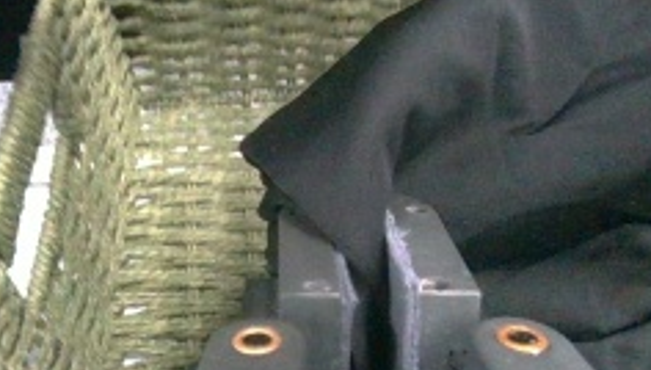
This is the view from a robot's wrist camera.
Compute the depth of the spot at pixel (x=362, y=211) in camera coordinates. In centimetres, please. 9.6
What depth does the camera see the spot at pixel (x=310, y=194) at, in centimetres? 9.5
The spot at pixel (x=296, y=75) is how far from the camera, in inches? 13.0
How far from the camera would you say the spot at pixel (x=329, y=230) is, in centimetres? 9.3
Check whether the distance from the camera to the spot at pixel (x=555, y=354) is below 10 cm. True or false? true
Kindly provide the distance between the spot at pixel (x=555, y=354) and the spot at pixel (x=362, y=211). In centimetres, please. 3.7
